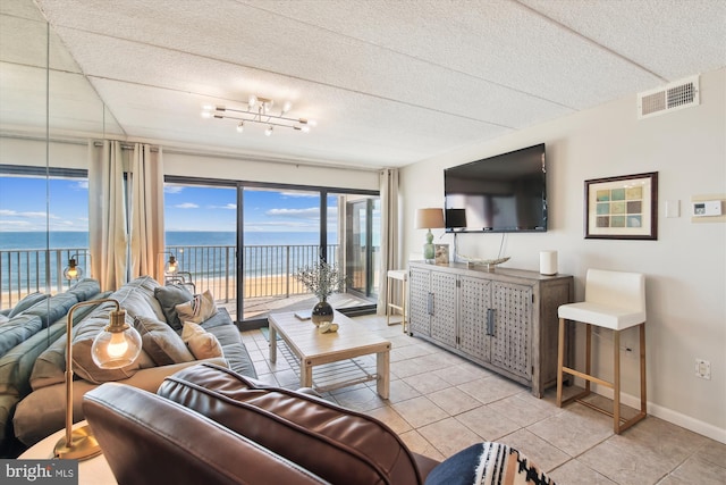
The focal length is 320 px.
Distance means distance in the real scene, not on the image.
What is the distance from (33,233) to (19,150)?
15.0 inches

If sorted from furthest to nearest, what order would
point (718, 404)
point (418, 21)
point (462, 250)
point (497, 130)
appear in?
point (462, 250) > point (497, 130) > point (718, 404) > point (418, 21)

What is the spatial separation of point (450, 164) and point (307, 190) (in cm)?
200

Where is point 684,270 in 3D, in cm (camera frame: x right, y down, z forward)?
(216, 19, 216)

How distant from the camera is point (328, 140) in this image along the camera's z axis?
3609 millimetres

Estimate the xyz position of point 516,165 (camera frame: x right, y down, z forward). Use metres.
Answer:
(1.50, -0.75, 3.15)

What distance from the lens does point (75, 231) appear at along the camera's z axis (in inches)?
93.0

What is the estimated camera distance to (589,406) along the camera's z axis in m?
2.42

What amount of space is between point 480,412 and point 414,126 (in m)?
2.53

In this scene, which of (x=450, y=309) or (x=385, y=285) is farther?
(x=385, y=285)

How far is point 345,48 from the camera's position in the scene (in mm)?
1825

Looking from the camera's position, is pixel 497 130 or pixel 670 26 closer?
pixel 670 26

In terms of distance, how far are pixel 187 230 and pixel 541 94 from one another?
18.4 ft

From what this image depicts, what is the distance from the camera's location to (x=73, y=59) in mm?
1930

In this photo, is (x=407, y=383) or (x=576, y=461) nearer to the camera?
(x=576, y=461)

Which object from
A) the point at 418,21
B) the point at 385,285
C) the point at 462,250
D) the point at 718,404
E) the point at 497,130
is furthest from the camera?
the point at 385,285

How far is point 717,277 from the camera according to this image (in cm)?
204

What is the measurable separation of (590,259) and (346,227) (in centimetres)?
363

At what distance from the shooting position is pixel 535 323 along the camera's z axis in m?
2.54

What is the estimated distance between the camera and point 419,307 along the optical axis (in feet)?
12.8

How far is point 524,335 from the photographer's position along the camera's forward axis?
2.64 m

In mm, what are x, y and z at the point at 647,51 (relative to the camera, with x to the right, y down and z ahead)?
(1637, -1098, 1854)

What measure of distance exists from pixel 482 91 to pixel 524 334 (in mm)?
1938
